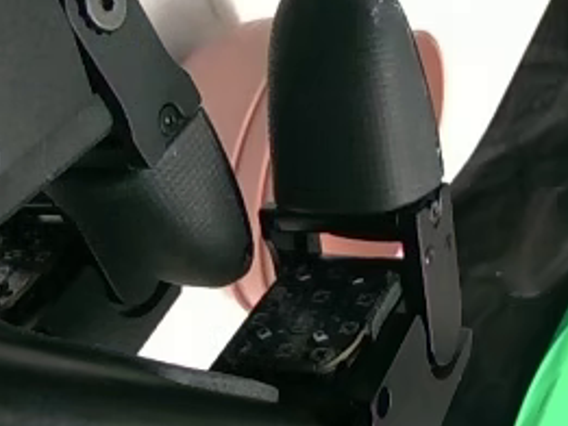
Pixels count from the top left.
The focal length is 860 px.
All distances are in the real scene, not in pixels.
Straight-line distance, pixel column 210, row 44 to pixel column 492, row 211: 65 centimeters.
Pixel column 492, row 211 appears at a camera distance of 94 centimeters.
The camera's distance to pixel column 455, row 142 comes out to 69 centimeters.
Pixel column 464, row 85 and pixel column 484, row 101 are 6 centimeters apart.
